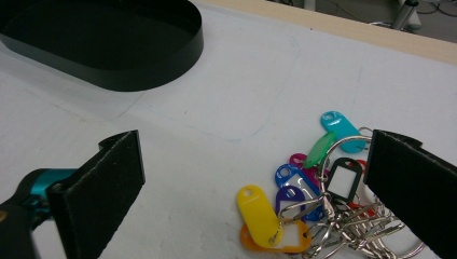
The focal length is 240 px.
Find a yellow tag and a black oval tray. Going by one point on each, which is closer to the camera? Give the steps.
Yellow tag: at (261, 218), depth ≈ 16.6 cm
Black oval tray: at (126, 44), depth ≈ 29.5 cm
Depths: 16.6 < 29.5
Answer: yellow tag
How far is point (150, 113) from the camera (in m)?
0.23
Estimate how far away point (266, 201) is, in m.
0.17
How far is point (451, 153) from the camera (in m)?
0.20
